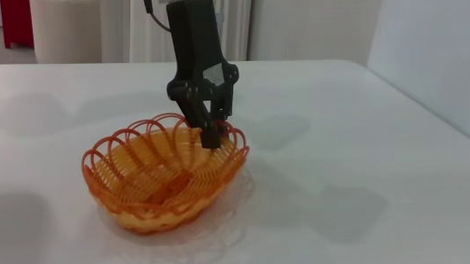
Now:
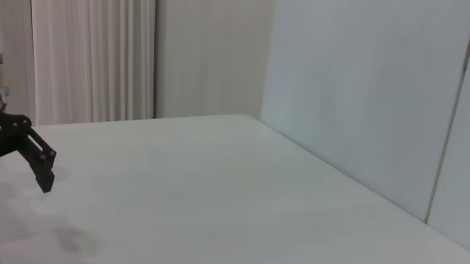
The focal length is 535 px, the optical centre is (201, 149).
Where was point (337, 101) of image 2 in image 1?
[461, 50]
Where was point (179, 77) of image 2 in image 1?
[276, 17]
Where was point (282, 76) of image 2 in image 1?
[396, 19]
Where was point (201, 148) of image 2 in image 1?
[298, 95]
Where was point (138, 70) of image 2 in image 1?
[234, 9]
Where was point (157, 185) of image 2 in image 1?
[249, 133]
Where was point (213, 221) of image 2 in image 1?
[308, 176]
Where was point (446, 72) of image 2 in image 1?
out of view
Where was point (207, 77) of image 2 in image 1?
[307, 18]
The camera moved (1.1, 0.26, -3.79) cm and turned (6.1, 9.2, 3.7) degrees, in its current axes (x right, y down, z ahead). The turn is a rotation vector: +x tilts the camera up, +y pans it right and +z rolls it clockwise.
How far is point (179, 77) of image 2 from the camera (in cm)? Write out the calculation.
In image 1: (276, 17)
Lens distortion: small
Corrected for the turn = (276, 17) rotated by (-6.1, -9.2, -3.7) degrees = (182, 75)
Shift in x = 182 - 179 = 3 px, too small to triangulate
Depth by eye ~ 153.4 cm
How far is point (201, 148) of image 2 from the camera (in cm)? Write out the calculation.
In image 1: (298, 95)
Lens distortion: small
Corrected for the turn = (298, 95) rotated by (-6.1, -9.2, -3.7) degrees = (209, 149)
Shift in x = 209 - 201 = 8 px, too small to triangulate
Depth by eye ~ 78.8 cm
